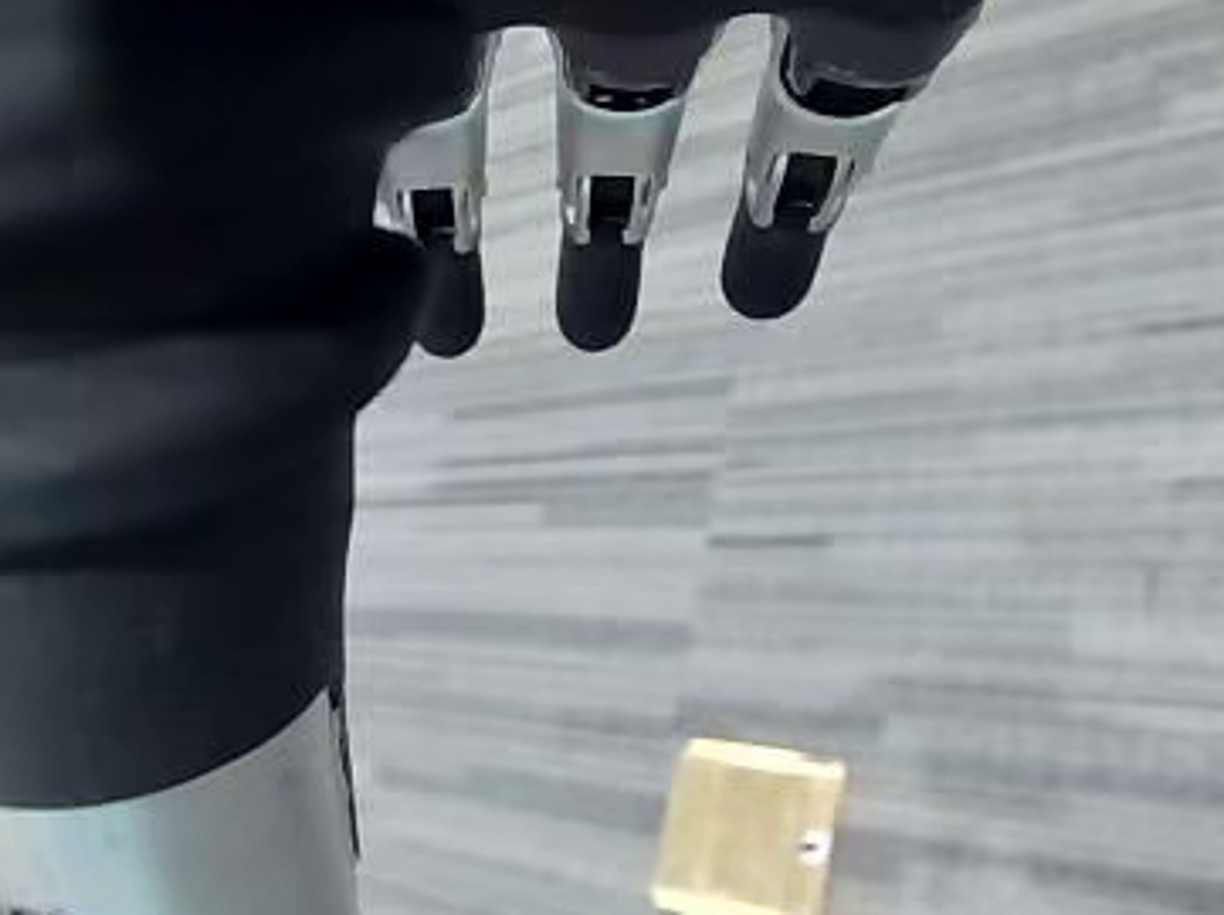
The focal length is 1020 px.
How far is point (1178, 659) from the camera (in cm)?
56.6
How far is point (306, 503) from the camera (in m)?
0.061
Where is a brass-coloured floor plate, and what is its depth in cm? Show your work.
Location: (754, 811)
Opposite edges: (667, 822), (827, 852)
Span in pixels = √((827 − 667)² + (852 − 822)²) = 163 px
Physical span ≈ 10.7 cm
Depth = focal length × physical span ÷ span in pixels = 1020 × 10.7 ÷ 163 = 67.0 cm
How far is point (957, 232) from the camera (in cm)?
75.1
